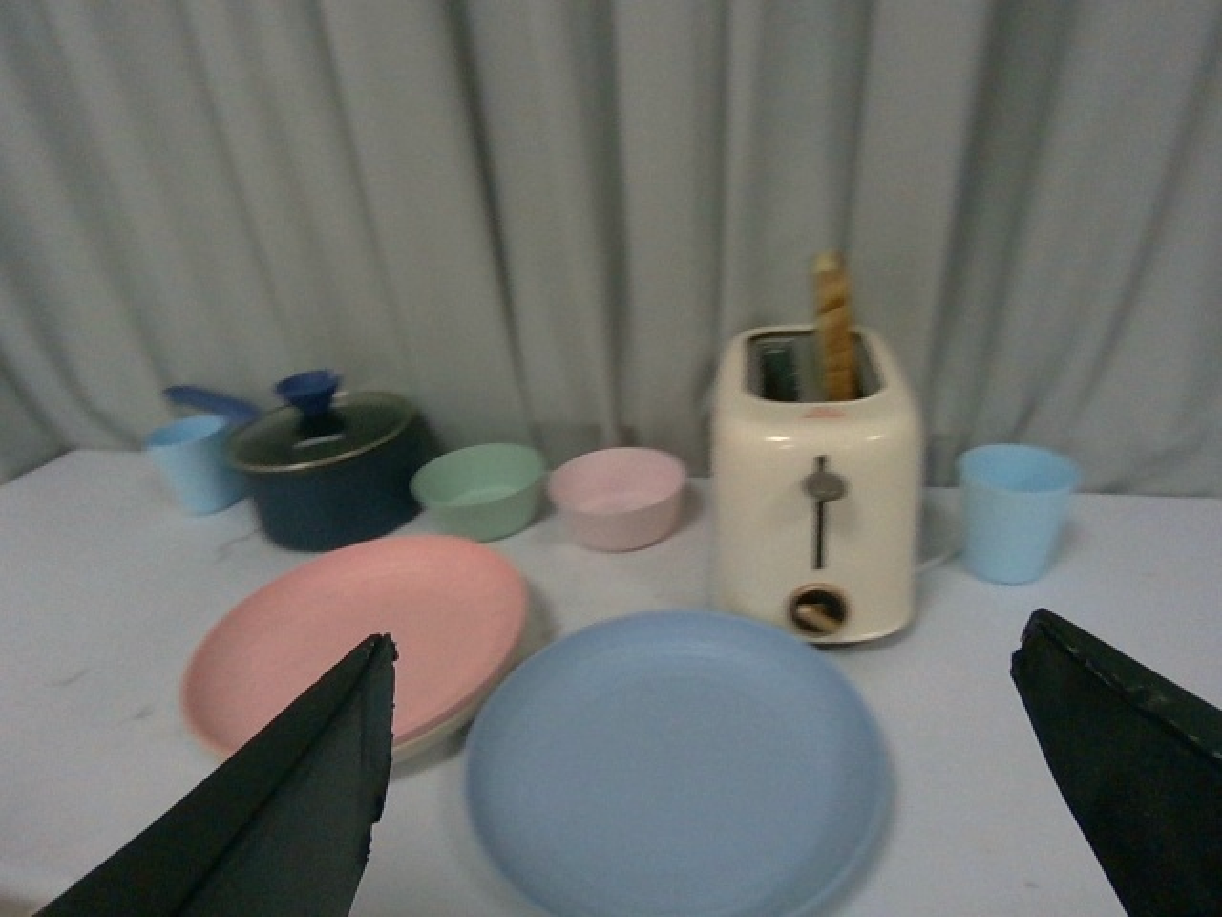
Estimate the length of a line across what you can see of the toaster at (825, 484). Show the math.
Real size ≈ 12.7 cm
Edge pixels: (713, 484), (921, 484)
Apparent size = 921 − 713 = 208 px
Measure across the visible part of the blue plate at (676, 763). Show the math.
Real size ≈ 22.5 cm
Edge pixels: (468, 764), (886, 764)
Apparent size = 886 − 468 = 418 px
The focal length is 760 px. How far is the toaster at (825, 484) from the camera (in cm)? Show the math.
Depth = focal length × real size ÷ apparent size = 760 × 12.7 ÷ 208 = 46.4 cm
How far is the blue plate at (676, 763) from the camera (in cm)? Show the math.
Depth = focal length × real size ÷ apparent size = 760 × 22.5 ÷ 418 = 40.9 cm
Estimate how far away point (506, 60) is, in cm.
56.9
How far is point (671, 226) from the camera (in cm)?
59.3
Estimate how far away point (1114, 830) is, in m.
0.08
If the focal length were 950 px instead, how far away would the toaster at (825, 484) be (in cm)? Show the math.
Depth = focal length × real size ÷ apparent size = 950 × 12.7 ÷ 208 = 58.0 cm
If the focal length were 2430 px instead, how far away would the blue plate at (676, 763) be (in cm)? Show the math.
Depth = focal length × real size ÷ apparent size = 2430 × 22.5 ÷ 418 = 130.8 cm
